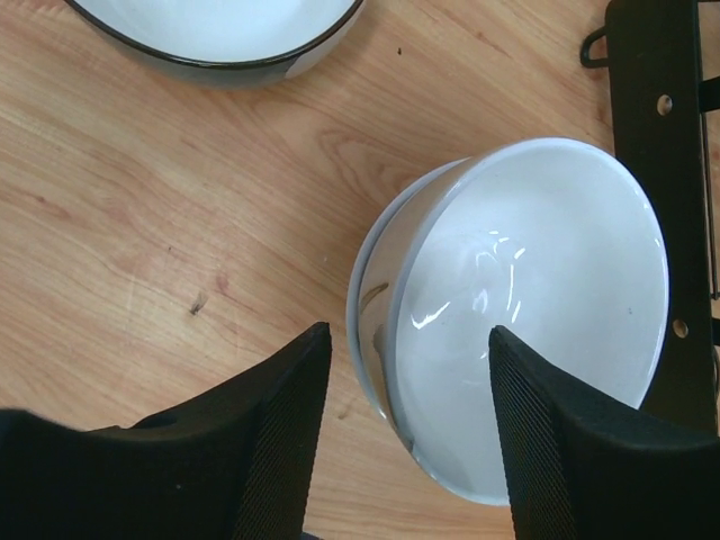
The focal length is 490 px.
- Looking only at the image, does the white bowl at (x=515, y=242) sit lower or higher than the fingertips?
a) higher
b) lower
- a) higher
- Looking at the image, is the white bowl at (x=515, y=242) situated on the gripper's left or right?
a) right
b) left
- a) right
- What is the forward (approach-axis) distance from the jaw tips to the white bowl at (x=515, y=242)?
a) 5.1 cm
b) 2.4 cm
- a) 5.1 cm
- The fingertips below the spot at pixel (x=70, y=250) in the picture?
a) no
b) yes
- b) yes
